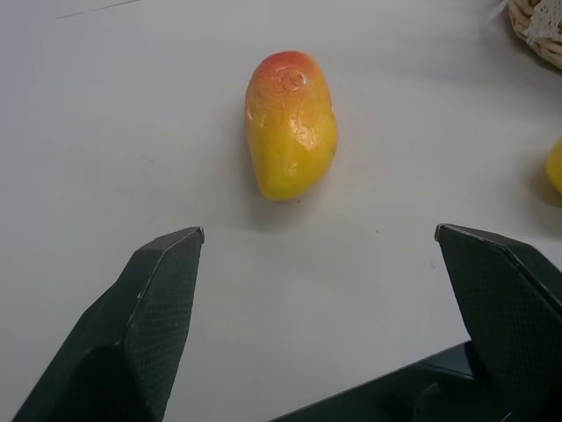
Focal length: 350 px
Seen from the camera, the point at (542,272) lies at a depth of 2.6 in.
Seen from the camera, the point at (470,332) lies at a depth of 3.3 in.
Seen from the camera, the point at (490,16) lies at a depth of 12.8 in.
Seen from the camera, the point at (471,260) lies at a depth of 3.2 in.
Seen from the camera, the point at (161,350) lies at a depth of 2.7 in.
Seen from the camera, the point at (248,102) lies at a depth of 8.2 in.
